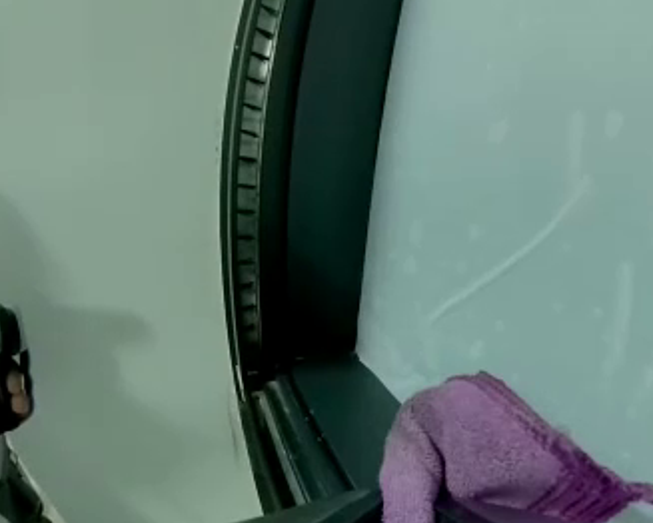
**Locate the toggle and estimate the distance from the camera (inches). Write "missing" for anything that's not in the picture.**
missing

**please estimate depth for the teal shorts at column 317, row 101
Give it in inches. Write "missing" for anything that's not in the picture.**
missing

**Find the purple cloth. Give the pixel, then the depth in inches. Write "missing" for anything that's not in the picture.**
column 454, row 480, 3.0 inches

